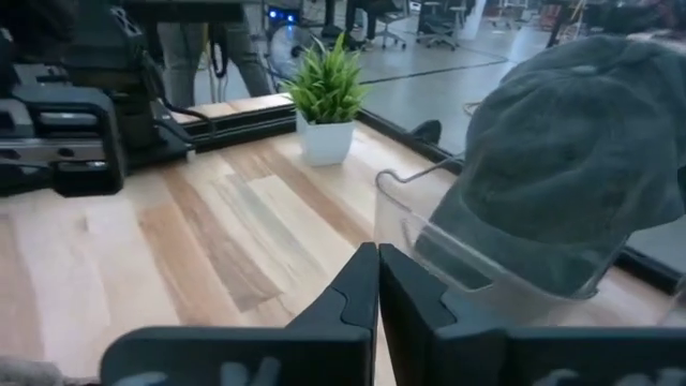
- Let me know the depth of the plant at column 327, row 97.
- 43.3 centimeters
- Guess how far the dark grey cap at column 573, row 161 is from the lens.
- 25.5 centimeters
- Of the two, the surface at column 139, row 71 and the surface at column 524, row 338, which is closest to the camera?
- the surface at column 524, row 338
- Give me the depth of the surface at column 593, row 198.
- 24.8 centimeters
- For the surface at column 420, row 88 and the surface at column 668, row 218, whose distance to the camera is larger?
- the surface at column 420, row 88
